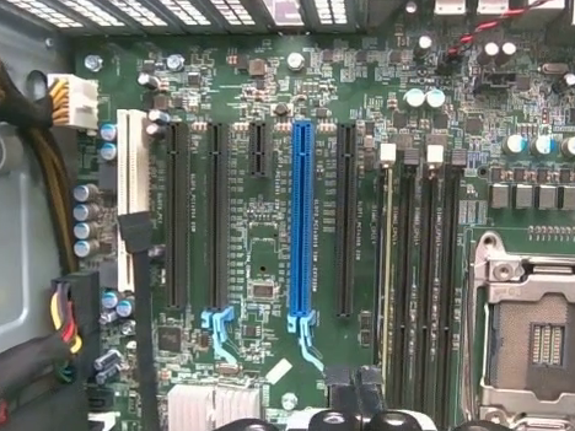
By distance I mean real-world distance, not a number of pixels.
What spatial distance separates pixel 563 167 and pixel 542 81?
40 millimetres

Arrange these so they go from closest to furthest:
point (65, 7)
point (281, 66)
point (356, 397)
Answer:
point (356, 397) < point (65, 7) < point (281, 66)

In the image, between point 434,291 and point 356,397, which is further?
point 434,291

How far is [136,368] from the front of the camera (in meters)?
0.244

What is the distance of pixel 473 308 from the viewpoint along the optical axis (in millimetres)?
219

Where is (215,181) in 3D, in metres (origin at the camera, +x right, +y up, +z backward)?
(-0.034, 0.016, -0.232)

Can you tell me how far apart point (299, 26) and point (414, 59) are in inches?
2.17

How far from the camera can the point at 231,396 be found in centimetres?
23.7

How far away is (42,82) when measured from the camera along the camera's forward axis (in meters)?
0.233

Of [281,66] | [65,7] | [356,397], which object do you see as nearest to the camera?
[356,397]

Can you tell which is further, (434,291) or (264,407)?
(264,407)

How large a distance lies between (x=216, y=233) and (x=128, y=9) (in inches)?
4.08

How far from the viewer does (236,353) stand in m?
0.243

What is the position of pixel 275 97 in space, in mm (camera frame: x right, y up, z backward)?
(-5, 56, -231)

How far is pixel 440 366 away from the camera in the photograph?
0.224m

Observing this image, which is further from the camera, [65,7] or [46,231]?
[46,231]

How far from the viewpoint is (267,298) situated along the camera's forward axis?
23.9cm

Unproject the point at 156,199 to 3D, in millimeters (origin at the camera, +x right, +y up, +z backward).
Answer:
(-64, 8, -245)

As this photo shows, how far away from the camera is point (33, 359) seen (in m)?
0.191

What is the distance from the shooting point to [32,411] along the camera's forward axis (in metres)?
0.199

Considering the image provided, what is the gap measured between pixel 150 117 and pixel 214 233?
62 mm

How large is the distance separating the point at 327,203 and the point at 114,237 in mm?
108

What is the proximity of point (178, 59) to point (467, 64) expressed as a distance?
13.6cm
